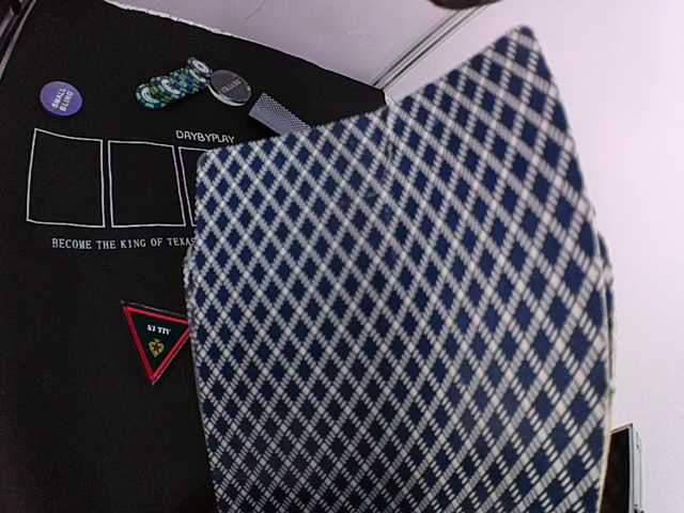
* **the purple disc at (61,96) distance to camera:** 255 millimeters
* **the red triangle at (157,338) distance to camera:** 253 millimeters
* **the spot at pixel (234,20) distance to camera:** 508 millimeters
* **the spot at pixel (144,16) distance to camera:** 374 millimeters
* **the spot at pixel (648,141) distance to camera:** 424 millimeters
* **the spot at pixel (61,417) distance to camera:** 175 millimeters
